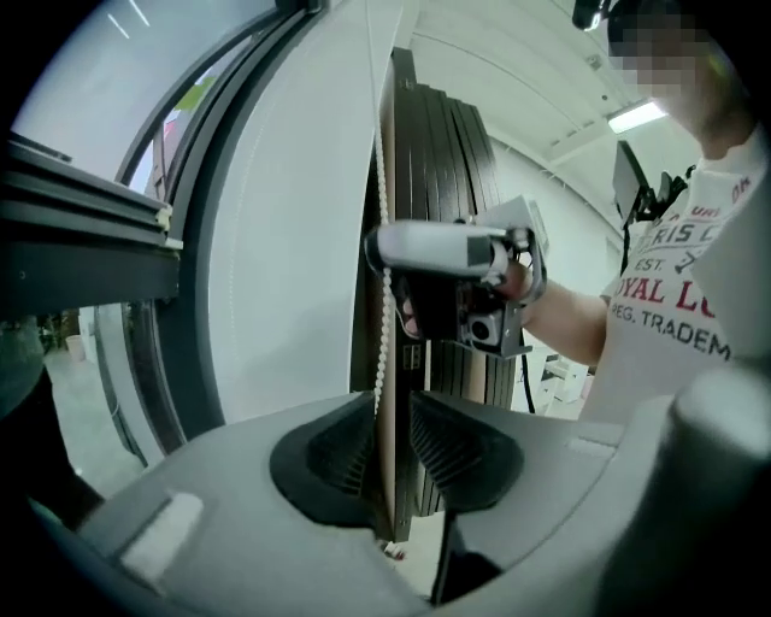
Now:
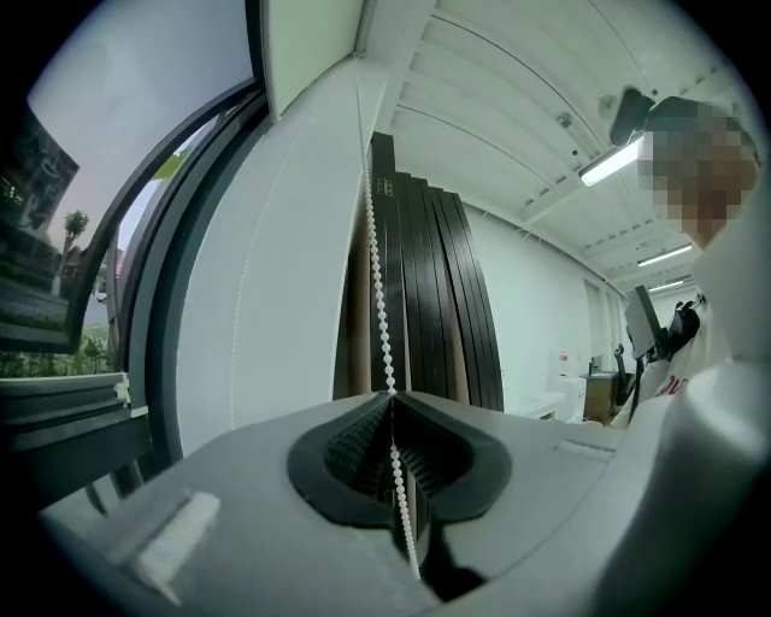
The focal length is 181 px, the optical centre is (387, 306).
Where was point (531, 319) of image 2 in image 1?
[548, 262]
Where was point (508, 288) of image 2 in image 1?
hidden
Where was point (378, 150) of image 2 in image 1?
[399, 61]
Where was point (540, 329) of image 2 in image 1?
[556, 274]
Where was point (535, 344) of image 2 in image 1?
hidden
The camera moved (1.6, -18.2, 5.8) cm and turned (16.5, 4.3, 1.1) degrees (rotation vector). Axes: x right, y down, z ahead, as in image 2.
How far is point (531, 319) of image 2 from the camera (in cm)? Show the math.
Same point in image 1: (548, 262)
Lens distortion: too large to triangulate
Depth by eye ≈ 176.4 cm
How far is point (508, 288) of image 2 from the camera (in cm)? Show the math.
Same point in image 1: hidden, so can't triangulate
Depth by eye ≈ 175.1 cm
